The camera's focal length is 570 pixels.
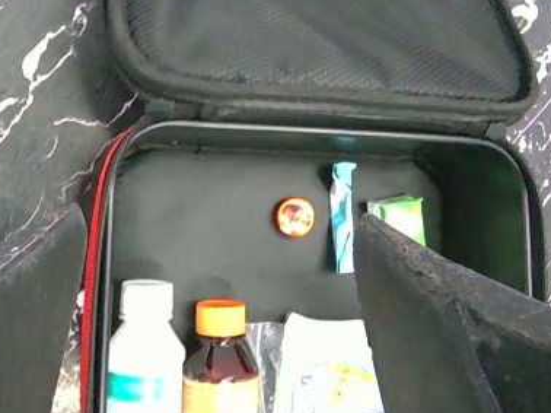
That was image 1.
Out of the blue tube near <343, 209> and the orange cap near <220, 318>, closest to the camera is the orange cap.
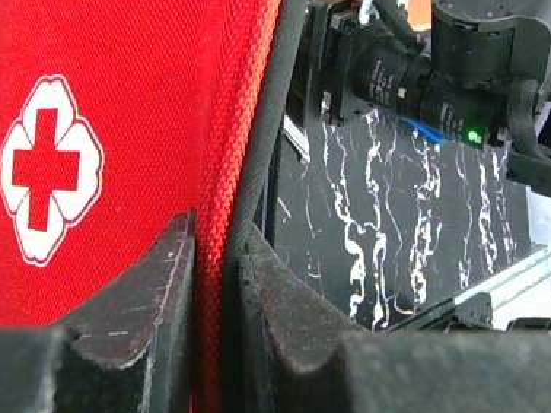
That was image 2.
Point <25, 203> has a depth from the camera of twenty centimetres.
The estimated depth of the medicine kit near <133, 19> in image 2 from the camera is sixteen centimetres.
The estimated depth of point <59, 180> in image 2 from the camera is nineteen centimetres.
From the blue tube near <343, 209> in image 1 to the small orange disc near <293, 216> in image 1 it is three centimetres.
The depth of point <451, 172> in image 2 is seventy-two centimetres.
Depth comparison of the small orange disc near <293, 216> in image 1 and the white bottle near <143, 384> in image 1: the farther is the small orange disc.
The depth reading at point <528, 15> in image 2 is thirty centimetres.
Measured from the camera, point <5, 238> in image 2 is twenty-one centimetres away.
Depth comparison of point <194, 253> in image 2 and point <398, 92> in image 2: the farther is point <398, 92> in image 2.
